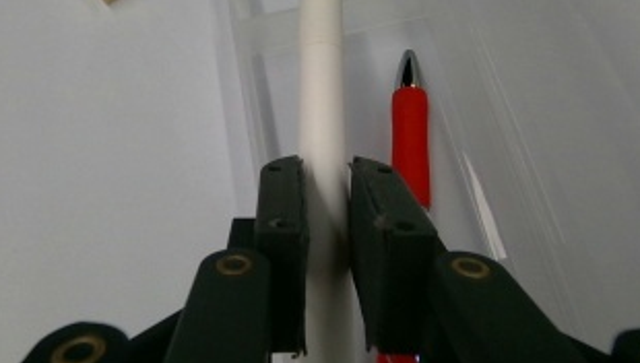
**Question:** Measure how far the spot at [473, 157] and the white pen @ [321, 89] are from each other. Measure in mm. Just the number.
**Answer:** 71

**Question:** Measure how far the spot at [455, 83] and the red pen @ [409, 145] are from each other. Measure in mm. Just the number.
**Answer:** 35

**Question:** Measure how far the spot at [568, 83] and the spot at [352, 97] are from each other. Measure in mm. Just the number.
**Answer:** 70

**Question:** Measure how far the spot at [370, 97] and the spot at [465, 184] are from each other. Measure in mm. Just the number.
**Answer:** 42

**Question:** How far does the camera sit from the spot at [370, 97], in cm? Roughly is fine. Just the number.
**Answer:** 15

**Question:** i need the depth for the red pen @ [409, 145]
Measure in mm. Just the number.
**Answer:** 135

